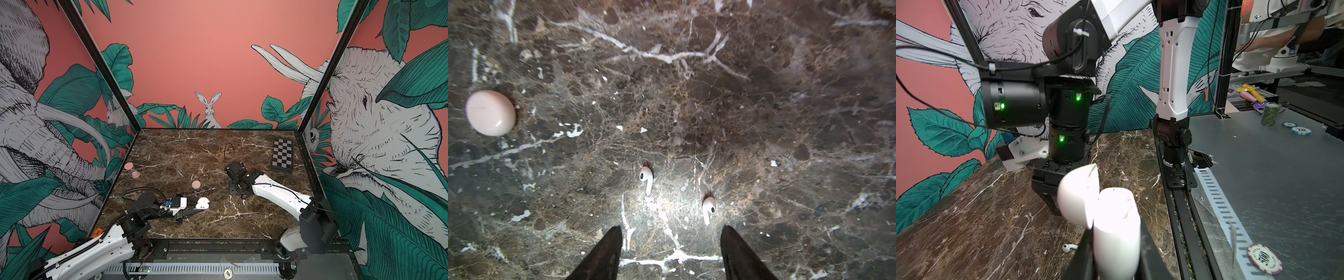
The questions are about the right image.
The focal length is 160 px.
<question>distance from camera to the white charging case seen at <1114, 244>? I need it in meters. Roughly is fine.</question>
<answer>The depth is 0.06 meters.</answer>
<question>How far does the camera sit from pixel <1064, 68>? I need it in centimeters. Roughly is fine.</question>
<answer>It's roughly 18 centimeters from the lens.</answer>
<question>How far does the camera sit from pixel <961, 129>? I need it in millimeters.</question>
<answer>That's 627 millimeters.</answer>
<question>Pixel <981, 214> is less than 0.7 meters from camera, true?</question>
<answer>Yes</answer>
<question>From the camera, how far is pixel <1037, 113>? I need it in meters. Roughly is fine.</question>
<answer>Estimated at 0.18 meters.</answer>
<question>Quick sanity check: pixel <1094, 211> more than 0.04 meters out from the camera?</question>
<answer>Yes</answer>
